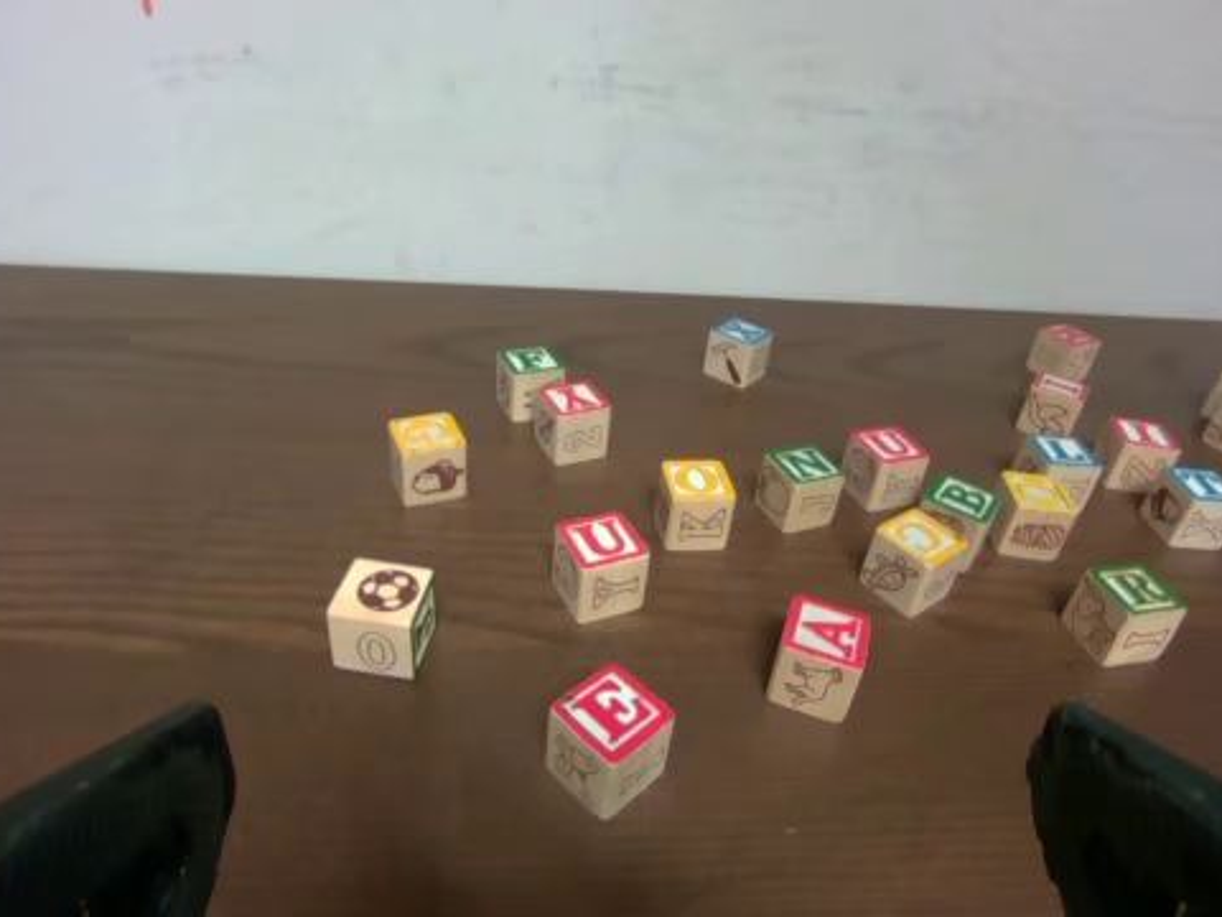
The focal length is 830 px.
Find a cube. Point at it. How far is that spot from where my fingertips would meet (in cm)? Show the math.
Where the fingertips would meet: at (616, 751), depth ≈ 9.5 cm
Cube: at (609, 729), depth ≈ 25.8 cm
Forward = object depth - fingertip depth = 25.8 - 9.5 = 16.3 cm
Right of the fingertips ≈ -0.4 cm
Down from the fingertips ≈ 5.1 cm
Total distance = √(forward² + right² + down²) = √(16.3² + (-0.4)² + 5.1²) = 17.1 cm
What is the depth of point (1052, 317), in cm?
67.2
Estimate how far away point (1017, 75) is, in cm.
56.9
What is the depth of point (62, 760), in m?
0.26
